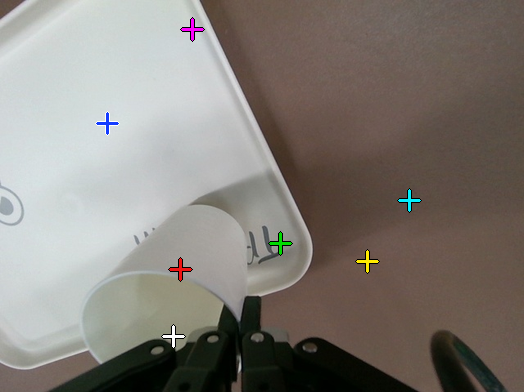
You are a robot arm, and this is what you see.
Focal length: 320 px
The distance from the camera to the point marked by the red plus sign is 12.5 cm.
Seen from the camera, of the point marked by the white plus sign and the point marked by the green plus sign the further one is the point marked by the green plus sign.
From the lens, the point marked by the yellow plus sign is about 21.3 cm away.
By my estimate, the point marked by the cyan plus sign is 19.5 cm from the camera.
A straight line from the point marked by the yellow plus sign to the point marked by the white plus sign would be 13.0 cm long.
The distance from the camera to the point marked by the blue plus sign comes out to 20.2 cm.
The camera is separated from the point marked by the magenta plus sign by 17.6 cm.
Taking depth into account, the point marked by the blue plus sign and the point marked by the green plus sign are 13.7 cm apart.
